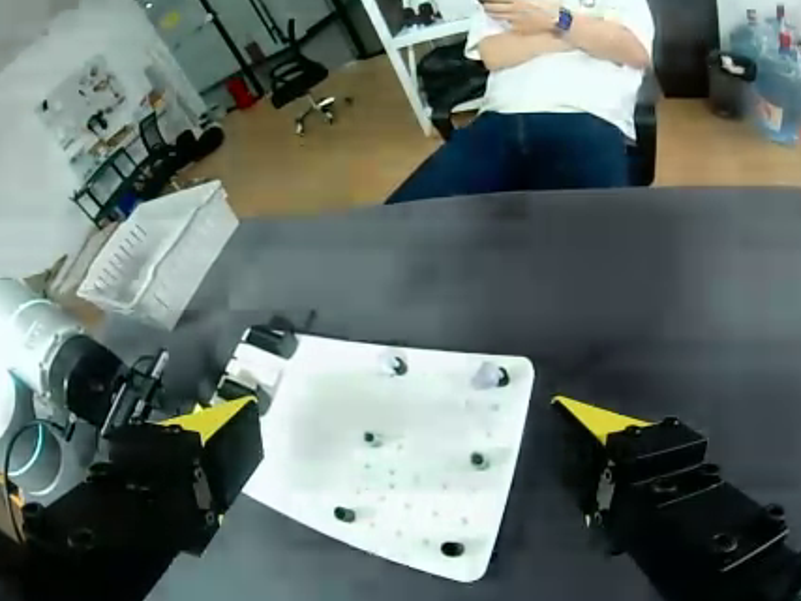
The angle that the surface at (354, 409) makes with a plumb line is 89 deg.
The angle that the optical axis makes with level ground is 46 deg.
